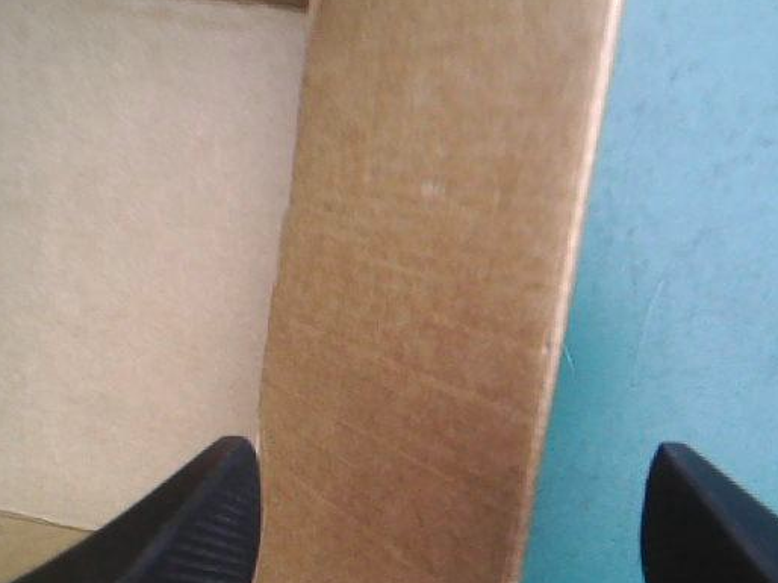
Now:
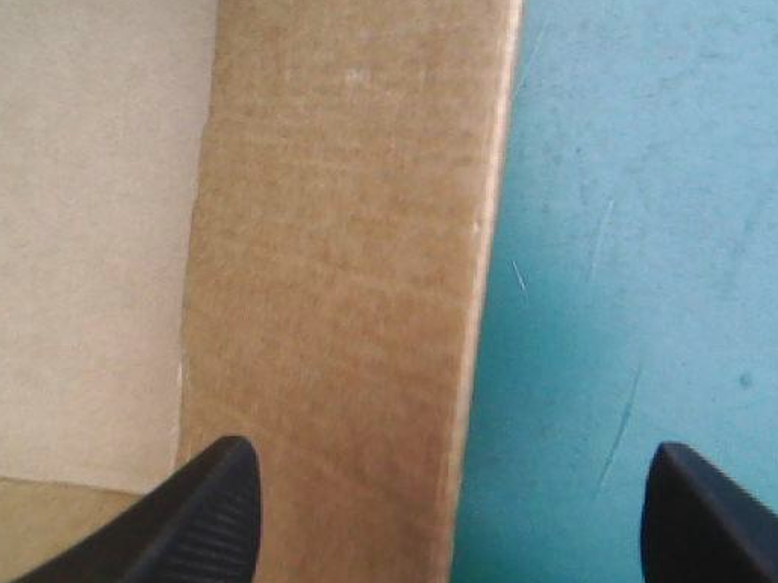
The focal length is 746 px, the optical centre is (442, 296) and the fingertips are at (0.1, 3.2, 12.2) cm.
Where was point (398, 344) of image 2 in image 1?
[467, 448]
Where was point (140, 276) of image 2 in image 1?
[215, 346]
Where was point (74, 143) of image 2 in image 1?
[146, 213]
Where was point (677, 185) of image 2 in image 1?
[727, 269]
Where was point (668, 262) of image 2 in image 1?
[715, 345]
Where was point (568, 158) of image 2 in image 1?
[619, 239]
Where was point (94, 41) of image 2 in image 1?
[166, 116]
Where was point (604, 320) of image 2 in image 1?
[650, 399]
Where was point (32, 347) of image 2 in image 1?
[101, 405]
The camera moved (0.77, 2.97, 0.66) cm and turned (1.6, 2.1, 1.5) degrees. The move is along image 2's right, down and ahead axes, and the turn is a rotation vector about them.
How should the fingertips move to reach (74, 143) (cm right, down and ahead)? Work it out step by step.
Match in image 1: (146, 213)
Lens distortion: small
Without the rotation = (146, 213) rotated by (-1.6, -2.1, -1.5) degrees = (113, 241)
Disparity in y = 241 - 143 = 98 px
Pixels from centre = 241 - 296 = -55 px
Depth = (focal length * move down - pixels from centre * move ahead) / disparity = (746 * 2.97 - (-55) * 0.66) / 98 = (2215.62 - (-36.3)) / 98 = 2251.92 / 98 = 23.0 cm
Right of the camera = (x - centre x) * depth / focal length = (74 - 442) * 23.0 / 746 = -11.3 cm
Down from the camera = (y - centre y) * depth / focal length = (143 - 296) * 23.0 / 746 = -4.7 cm
From the fingertips = (right, down, depth) - fingertips = (-11.3, -4.7, 23.0) - (0.1, 3.2, 12.2) = (-11.4, -7.9, 10.8) cm
Between the fingers? no
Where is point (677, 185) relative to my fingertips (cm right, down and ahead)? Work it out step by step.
Match in image 1: (727, 269)
Lens distortion: small
Without the rotation = (727, 269) rotated by (-1.6, -2.1, -1.5) degrees = (695, 283)
Disparity in y = 283 - 185 = 98 px
Pixels from centre = 283 - 296 = -13 px
Depth = (focal length * move down - pixels from centre * move ahead) / disparity = (746 * 2.97 - (-13) * 0.66) / 98 = (2215.62 - (-8.58)) / 98 = 2224.2 / 98 = 22.7 cm
Right of the camera = (x - centre x) * depth / focal length = (677 - 442) * 22.7 / 746 = 7.2 cm
Down from the camera = (y - centre y) * depth / focal length = (185 - 296) * 22.7 / 746 = -3.4 cm
From the fingertips = (right, down, depth) - fingertips = (7.2, -3.4, 22.7) - (0.1, 3.2, 12.2) = (7.1, -6.6, 10.5) cm
Between the fingers? no
